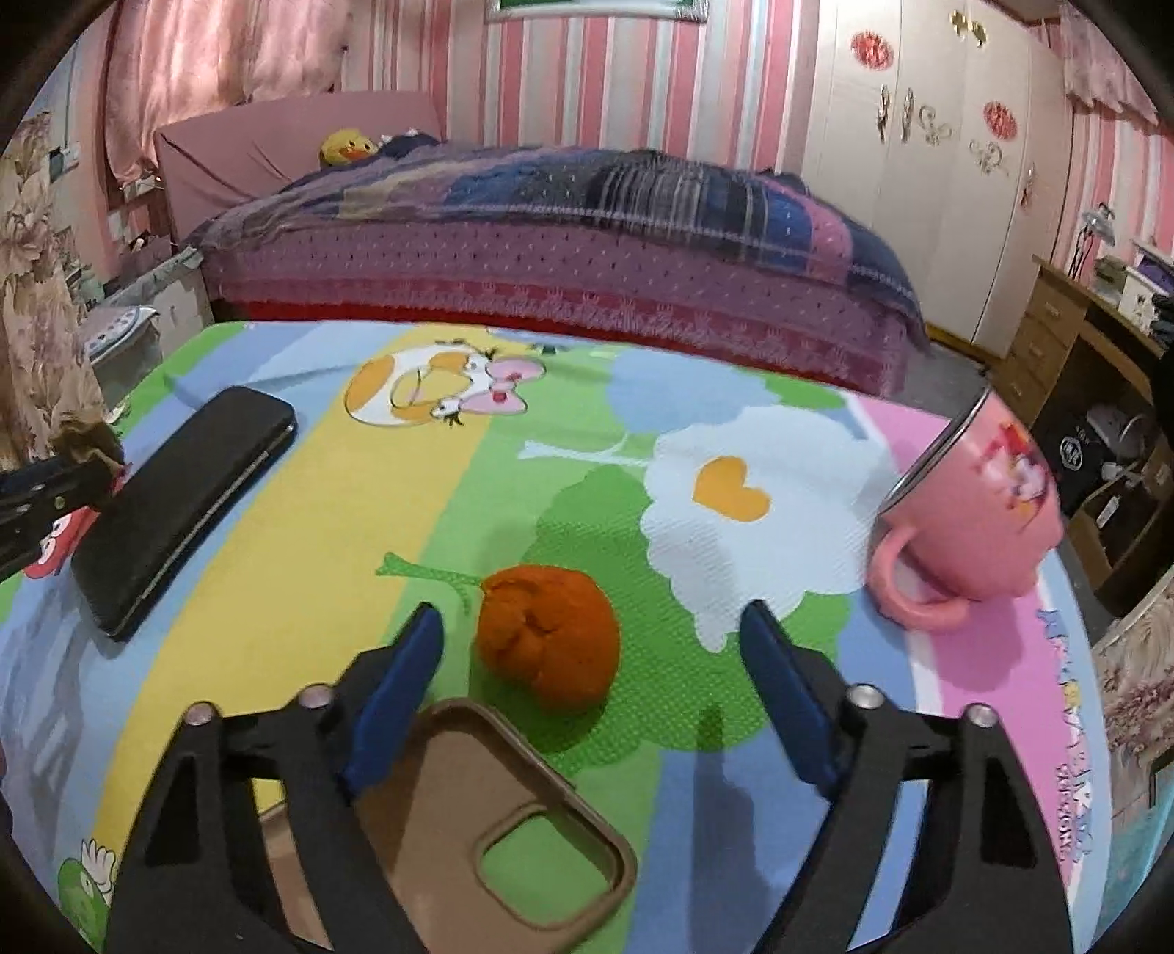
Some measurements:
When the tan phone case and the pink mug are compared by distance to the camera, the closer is the tan phone case.
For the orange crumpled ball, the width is 4 centimeters.
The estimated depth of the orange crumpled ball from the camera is 11 centimeters.
